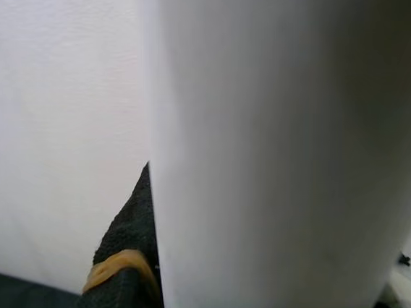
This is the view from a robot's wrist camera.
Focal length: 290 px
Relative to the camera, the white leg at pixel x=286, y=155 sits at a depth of nine centimetres.
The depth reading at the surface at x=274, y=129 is nine centimetres.
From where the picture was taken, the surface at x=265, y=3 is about nine centimetres away.
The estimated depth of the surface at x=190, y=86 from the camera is ten centimetres.
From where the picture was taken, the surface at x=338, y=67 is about nine centimetres away.
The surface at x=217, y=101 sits ten centimetres from the camera.
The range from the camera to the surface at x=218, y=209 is nine centimetres.
